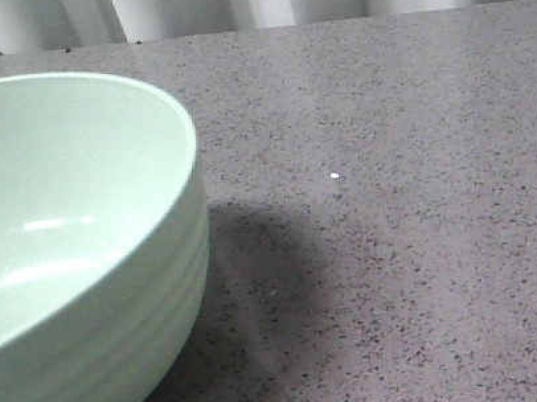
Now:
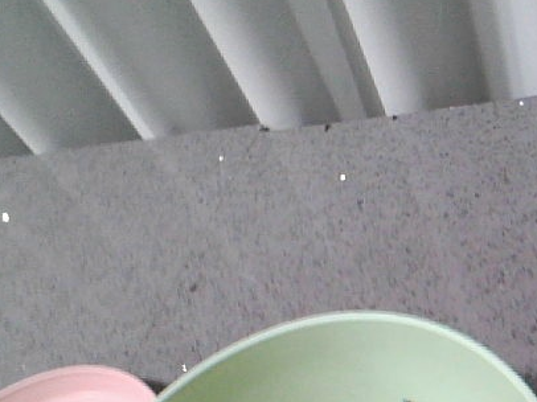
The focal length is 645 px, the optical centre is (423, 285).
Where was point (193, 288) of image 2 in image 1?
out of view
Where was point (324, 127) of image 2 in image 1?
[64, 51]
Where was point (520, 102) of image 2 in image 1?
[260, 31]
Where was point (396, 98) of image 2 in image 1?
[141, 27]
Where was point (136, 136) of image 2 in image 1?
out of view
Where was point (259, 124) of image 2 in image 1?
out of view
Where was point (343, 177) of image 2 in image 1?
hidden
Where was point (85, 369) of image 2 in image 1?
out of view
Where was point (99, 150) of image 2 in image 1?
out of view
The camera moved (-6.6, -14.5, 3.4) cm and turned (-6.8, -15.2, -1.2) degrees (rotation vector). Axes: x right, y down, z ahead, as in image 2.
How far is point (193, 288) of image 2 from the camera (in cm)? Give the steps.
Same point in image 1: out of view, so can't triangulate
Estimated depth ≈ 47.8 cm
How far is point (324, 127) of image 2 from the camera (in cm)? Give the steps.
Same point in image 1: (64, 51)
Lens distortion: small
Without the rotation = (64, 51) rotated by (6.8, 15.2, 1.2) degrees = (257, -16)
Disparity in y = -16 − 127 = -143 px
Pixels from centre = -16 − 285 = -301 px
Depth = (focal length × move down − pixels from centre × move ahead) / disparity = (645 × (-14.5) − (-301) × 3.4) / (-143) = (-9352.5 − (-1023.4)) / (-143) = -8329.1 / (-143) = 58.2 cm
